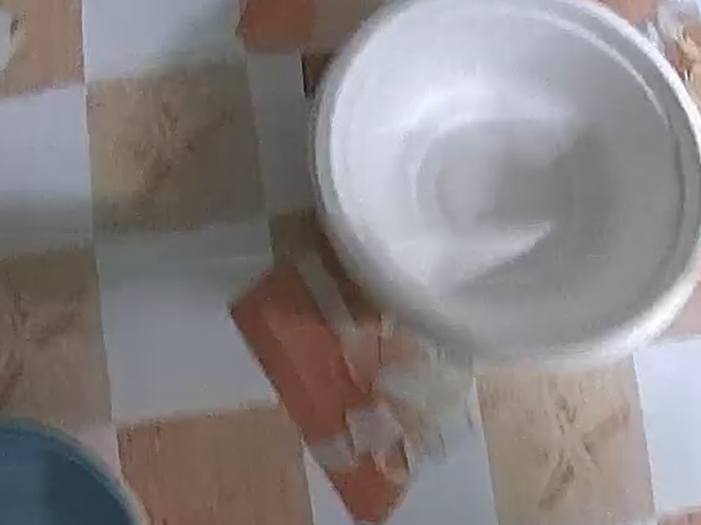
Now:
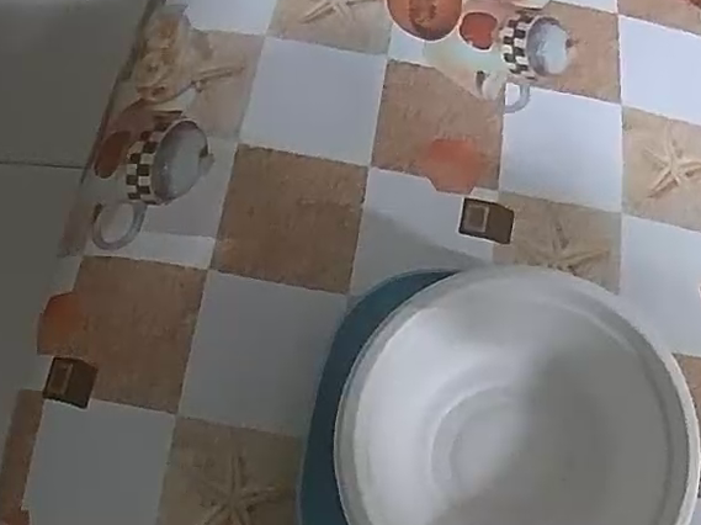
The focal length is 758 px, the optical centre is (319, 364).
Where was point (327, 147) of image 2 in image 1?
out of view
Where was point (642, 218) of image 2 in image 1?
[127, 239]
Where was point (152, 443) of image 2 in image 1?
out of view
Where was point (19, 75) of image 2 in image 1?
out of view
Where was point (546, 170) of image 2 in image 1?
out of view
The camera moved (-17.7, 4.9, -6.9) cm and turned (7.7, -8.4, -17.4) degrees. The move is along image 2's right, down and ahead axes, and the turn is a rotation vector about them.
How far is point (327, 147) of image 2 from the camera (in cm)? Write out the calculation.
Same point in image 1: out of view, so can't triangulate
Depth ≈ 35.1 cm
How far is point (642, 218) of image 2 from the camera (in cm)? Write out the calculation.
Same point in image 1: (127, 239)
Lens distortion: too large to triangulate
Depth ≈ 34.1 cm
